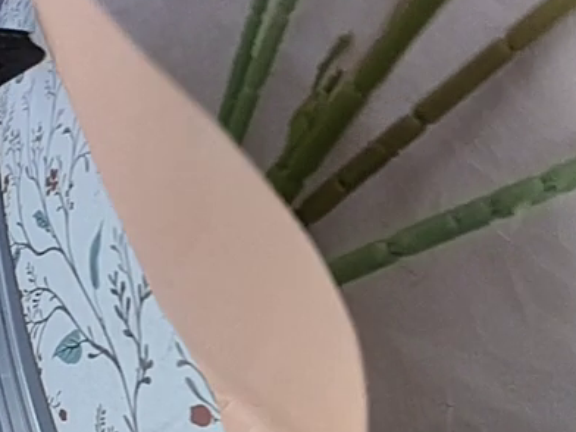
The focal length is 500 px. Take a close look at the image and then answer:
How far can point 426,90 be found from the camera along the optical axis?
0.110m

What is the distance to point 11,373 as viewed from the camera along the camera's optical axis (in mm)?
257

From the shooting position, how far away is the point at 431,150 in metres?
0.107

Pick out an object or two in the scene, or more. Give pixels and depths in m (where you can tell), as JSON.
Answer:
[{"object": "paper", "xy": [212, 257]}, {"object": "flowers", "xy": [466, 77], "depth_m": 0.104}]

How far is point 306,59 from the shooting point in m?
0.136

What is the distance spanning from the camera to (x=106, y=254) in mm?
194

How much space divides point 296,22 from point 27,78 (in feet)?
0.889

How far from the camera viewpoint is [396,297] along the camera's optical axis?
10.6cm

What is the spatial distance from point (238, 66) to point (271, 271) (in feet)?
0.259

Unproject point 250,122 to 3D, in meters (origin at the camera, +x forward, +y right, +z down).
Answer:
(0.148, -0.011, -0.028)

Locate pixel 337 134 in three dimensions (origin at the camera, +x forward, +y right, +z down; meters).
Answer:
(0.125, 0.012, -0.021)

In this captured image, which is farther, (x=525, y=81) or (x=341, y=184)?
(x=341, y=184)

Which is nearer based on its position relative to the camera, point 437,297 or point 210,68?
point 437,297

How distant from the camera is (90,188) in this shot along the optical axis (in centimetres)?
21.5

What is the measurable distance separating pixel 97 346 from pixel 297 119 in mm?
124

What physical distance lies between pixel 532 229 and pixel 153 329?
0.125 m

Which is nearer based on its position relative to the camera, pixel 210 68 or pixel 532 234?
pixel 532 234

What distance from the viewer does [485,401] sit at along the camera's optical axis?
89 mm
